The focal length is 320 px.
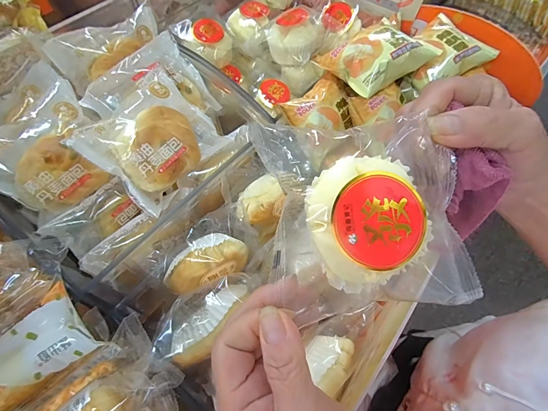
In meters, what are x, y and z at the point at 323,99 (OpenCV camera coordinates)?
(0.064, -0.139, 0.424)

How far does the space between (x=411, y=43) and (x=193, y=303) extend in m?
0.40

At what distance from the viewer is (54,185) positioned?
14.47 inches

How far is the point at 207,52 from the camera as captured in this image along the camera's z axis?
1.601ft

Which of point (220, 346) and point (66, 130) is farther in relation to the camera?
point (66, 130)

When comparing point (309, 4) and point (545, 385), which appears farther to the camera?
point (309, 4)

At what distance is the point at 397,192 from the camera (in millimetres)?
164

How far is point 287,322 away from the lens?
0.592 feet

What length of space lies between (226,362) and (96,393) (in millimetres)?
104

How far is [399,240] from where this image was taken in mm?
161

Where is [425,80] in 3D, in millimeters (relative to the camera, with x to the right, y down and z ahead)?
(207, -172, 441)

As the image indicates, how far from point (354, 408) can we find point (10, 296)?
27.1 centimetres

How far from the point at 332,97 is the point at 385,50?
82mm

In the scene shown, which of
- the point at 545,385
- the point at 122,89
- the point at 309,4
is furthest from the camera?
the point at 309,4

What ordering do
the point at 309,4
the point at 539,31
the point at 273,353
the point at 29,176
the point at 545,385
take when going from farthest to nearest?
1. the point at 539,31
2. the point at 309,4
3. the point at 29,176
4. the point at 545,385
5. the point at 273,353

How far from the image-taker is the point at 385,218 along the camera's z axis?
0.16 meters

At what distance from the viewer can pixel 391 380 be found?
1.256ft

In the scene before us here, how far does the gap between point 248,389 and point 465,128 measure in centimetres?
18.9

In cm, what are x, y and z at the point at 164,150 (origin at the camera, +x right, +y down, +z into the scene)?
(-12.6, -6.4, 37.1)

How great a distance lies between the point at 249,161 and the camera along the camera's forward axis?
1.382 ft

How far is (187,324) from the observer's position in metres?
0.33

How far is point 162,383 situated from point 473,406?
243 mm
